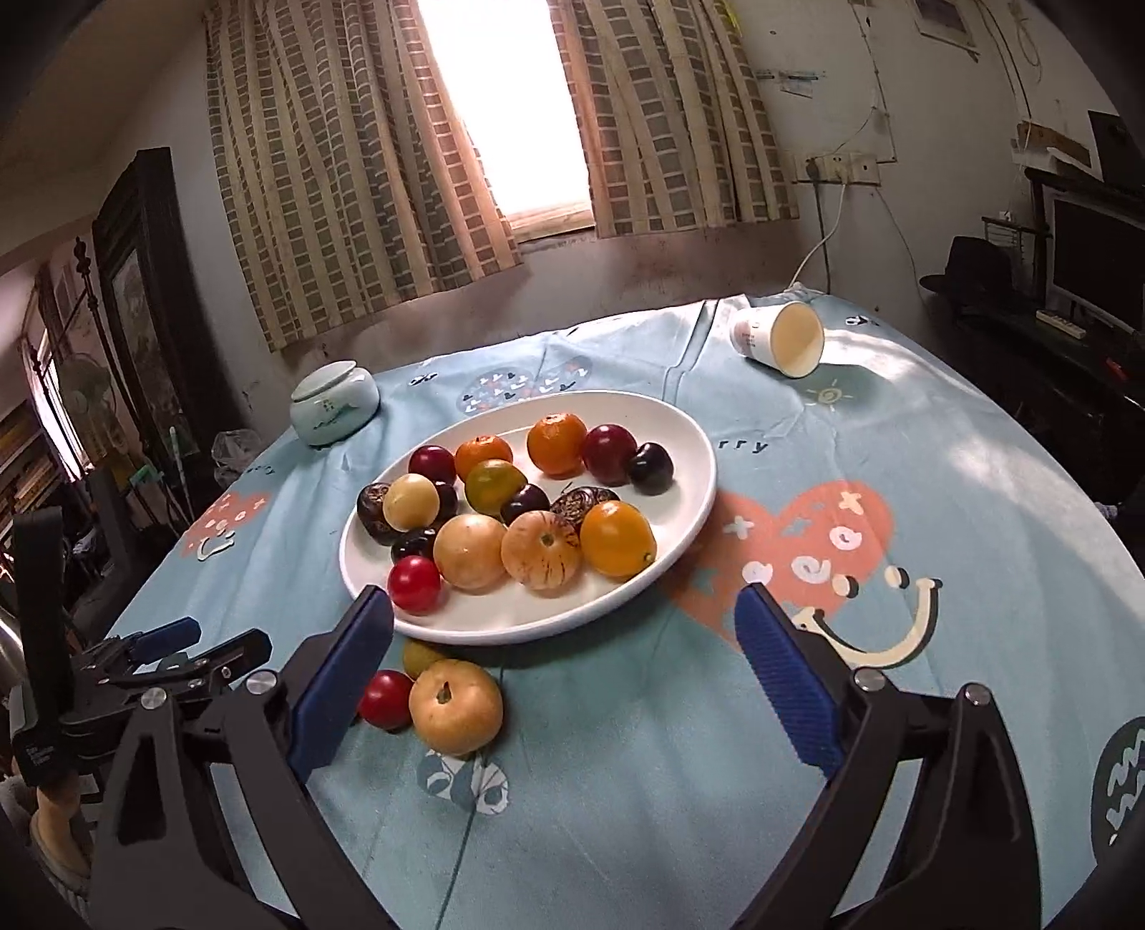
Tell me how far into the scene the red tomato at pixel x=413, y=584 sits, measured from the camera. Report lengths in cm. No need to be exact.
23 cm
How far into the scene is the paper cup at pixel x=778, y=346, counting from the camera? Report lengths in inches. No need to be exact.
14 in
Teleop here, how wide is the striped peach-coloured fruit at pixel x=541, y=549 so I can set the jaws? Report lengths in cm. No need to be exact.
4 cm
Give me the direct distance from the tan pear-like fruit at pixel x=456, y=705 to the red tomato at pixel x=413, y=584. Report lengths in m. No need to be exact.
0.08 m
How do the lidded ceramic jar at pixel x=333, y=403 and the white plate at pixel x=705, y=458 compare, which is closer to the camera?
The white plate
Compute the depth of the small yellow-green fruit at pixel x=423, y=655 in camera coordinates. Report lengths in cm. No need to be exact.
20 cm
